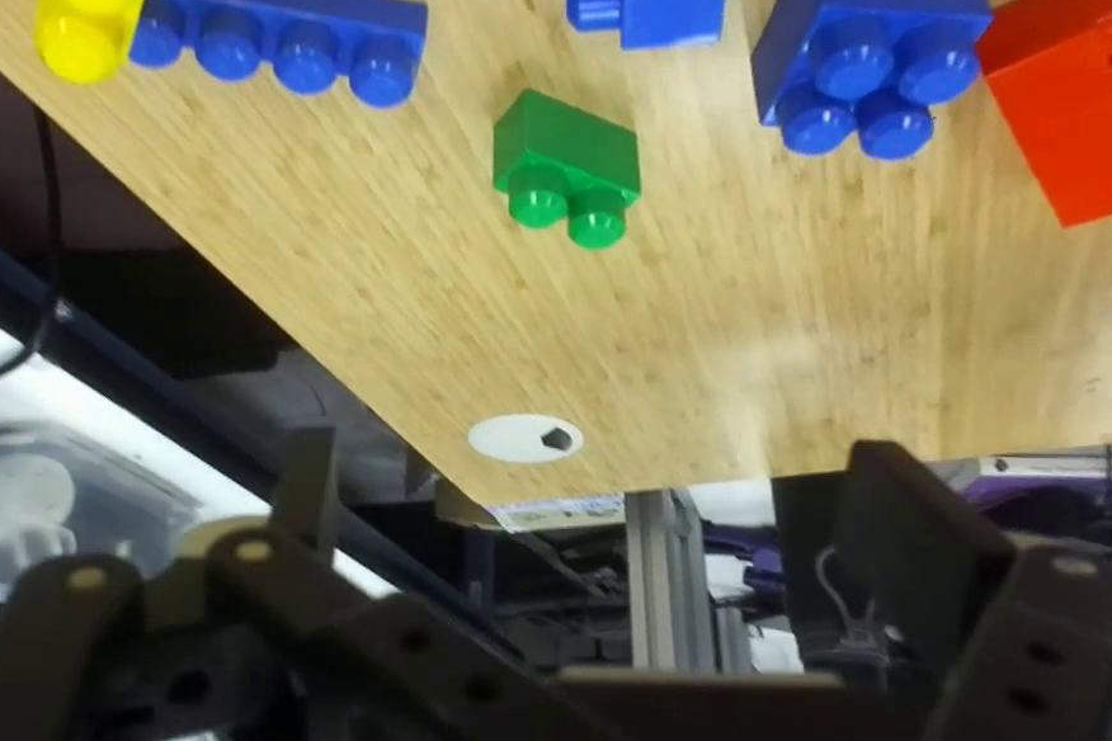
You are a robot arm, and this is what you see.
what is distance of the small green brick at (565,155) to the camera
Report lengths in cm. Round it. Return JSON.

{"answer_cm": 42}

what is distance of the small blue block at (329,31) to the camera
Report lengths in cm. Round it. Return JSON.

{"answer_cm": 38}

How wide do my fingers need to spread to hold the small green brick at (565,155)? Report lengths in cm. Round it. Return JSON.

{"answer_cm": 7}

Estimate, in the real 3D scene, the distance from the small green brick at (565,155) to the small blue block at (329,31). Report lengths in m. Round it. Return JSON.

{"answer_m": 0.12}

